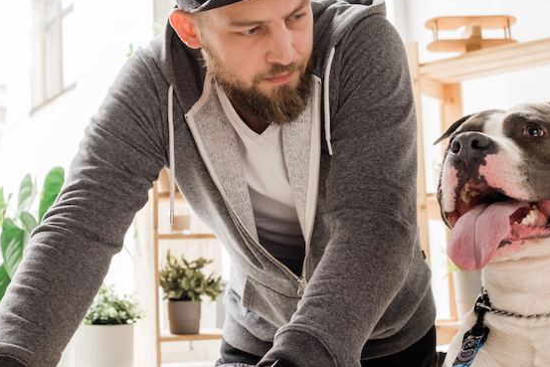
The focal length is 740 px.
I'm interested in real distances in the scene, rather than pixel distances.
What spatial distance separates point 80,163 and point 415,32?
9.78ft

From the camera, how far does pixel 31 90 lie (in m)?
2.84

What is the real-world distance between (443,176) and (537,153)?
0.16 m

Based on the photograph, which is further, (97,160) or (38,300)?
(97,160)

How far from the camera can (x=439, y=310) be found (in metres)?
3.93

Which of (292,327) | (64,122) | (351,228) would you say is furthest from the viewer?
(64,122)

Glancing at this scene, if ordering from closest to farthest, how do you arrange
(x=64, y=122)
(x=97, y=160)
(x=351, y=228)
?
(x=351, y=228) → (x=97, y=160) → (x=64, y=122)

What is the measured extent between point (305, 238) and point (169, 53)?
45 centimetres

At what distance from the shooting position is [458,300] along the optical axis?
2940 mm

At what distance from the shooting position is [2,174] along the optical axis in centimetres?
272

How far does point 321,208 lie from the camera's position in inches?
54.9

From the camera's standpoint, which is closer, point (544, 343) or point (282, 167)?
point (544, 343)

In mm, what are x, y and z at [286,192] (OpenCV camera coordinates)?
(23, 18, 1462)

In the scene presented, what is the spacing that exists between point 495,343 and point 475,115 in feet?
1.55

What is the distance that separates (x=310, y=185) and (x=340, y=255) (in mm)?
293

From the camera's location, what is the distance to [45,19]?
9.62 ft

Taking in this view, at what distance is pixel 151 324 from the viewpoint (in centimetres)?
257

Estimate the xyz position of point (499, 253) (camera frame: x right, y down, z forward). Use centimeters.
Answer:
(35, 11, 116)

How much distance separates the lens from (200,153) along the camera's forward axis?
145 centimetres

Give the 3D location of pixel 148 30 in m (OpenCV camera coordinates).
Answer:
(-0.53, -0.64, 3.11)

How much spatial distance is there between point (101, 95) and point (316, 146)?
1743 mm

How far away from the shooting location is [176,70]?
1458 mm
